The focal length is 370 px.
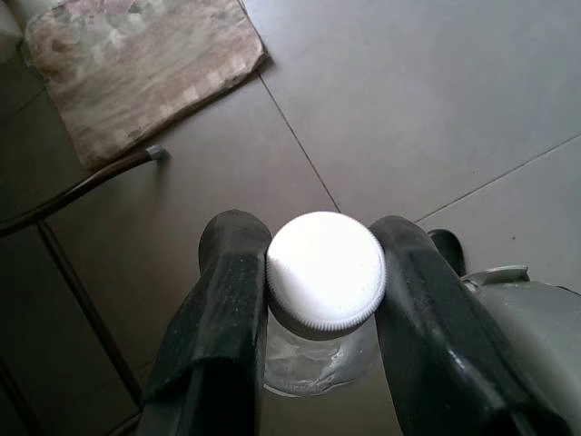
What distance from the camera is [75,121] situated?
0.708 m

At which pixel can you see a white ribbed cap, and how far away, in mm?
(327, 271), 79 mm

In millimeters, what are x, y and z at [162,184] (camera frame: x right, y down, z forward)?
(-253, -63, 705)

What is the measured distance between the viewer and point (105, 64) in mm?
679

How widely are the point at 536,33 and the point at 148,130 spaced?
26.18 inches

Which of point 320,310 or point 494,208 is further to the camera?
point 494,208

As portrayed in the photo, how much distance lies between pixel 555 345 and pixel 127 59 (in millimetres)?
742

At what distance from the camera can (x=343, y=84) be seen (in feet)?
2.034

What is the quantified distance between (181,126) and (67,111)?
9.25 inches

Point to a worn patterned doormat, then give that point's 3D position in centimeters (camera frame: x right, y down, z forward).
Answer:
(137, 68), at (-28.6, -27.2, 67.0)

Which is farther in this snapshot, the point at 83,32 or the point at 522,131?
the point at 83,32

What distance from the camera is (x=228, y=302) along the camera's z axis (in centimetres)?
6.1

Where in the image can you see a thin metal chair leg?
(83,186)

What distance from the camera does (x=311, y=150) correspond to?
64.6 centimetres

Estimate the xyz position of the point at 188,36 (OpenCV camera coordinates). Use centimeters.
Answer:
(-18.6, -31.8, 64.5)

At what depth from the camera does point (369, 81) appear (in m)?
0.613

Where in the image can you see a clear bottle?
[314,367]

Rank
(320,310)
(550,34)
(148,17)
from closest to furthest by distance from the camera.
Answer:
(320,310), (550,34), (148,17)

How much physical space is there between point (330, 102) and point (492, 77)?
258 mm

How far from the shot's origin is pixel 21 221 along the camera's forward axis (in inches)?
23.09

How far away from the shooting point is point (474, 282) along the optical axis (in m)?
0.360
